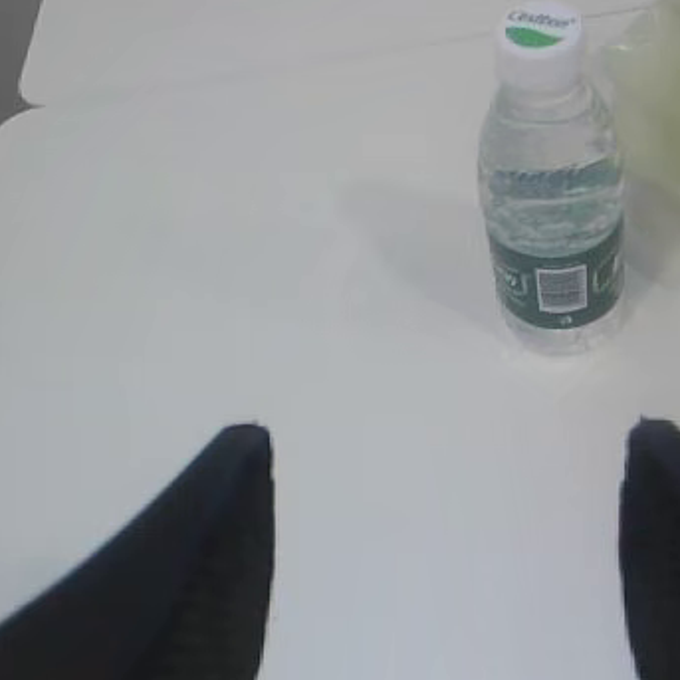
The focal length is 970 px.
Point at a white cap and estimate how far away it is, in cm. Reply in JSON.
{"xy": [538, 34], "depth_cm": 32.6}
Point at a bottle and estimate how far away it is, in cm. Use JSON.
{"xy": [552, 179], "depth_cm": 36.4}
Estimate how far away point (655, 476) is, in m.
0.102
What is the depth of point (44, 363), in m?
0.493
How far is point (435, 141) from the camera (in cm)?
54.7
